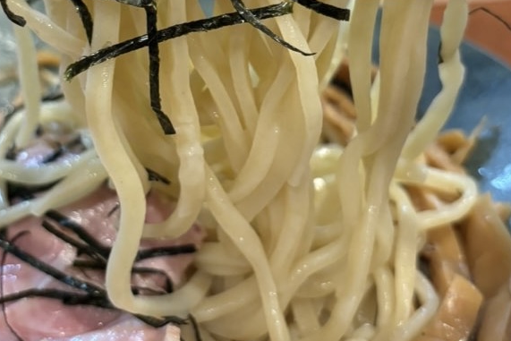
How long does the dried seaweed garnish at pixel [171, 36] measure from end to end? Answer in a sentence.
I make the dried seaweed garnish at pixel [171, 36] about 1.9 in.

